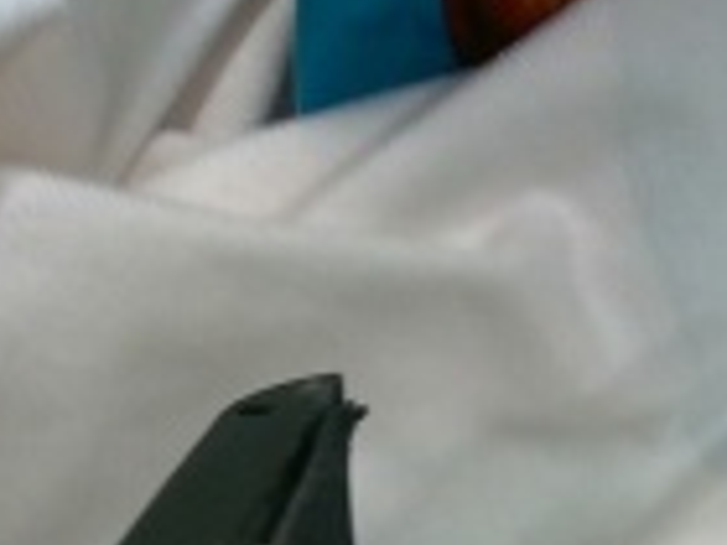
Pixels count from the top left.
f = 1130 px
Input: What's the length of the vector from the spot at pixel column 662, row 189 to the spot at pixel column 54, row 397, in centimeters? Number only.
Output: 7.5
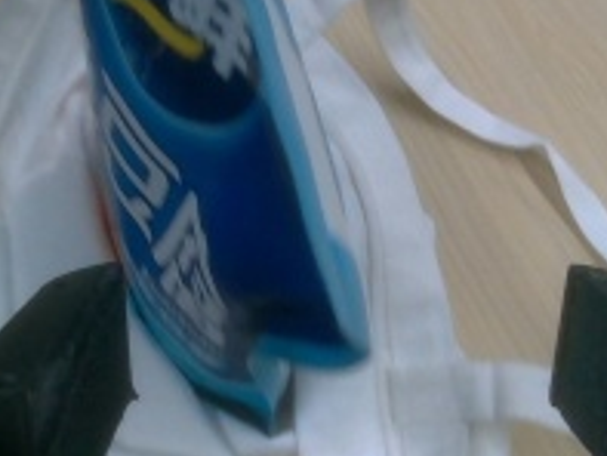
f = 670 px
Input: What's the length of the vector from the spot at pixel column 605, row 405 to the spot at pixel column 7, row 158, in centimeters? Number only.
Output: 28.3
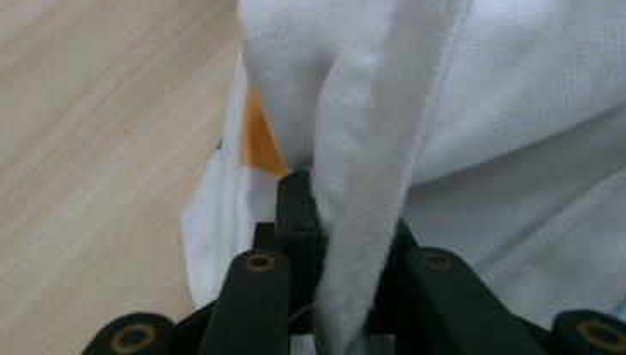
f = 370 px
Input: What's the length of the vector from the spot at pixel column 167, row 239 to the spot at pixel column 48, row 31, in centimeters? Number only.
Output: 7.9
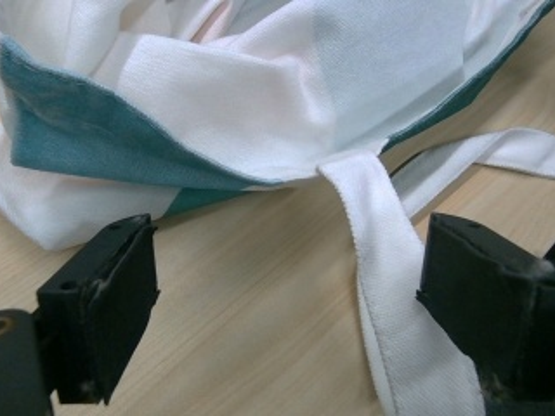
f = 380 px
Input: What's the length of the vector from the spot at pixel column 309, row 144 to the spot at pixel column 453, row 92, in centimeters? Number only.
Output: 7.6
